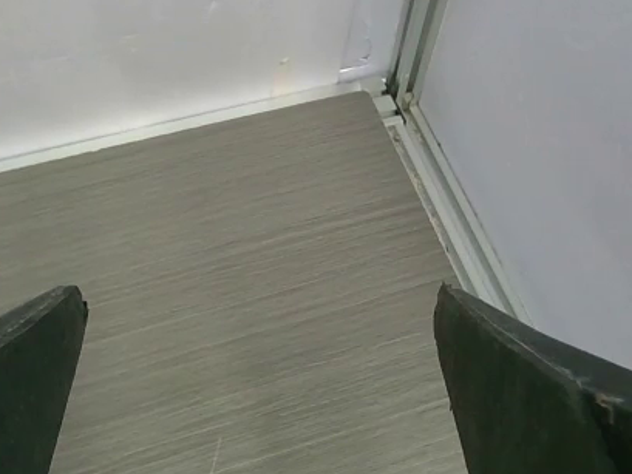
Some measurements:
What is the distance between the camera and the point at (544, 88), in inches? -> 18.4in
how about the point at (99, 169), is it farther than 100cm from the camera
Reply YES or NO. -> NO
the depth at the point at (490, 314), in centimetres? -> 12.4cm
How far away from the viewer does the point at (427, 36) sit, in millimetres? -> 604mm
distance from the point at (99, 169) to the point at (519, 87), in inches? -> 15.1in
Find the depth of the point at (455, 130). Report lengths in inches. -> 24.3in
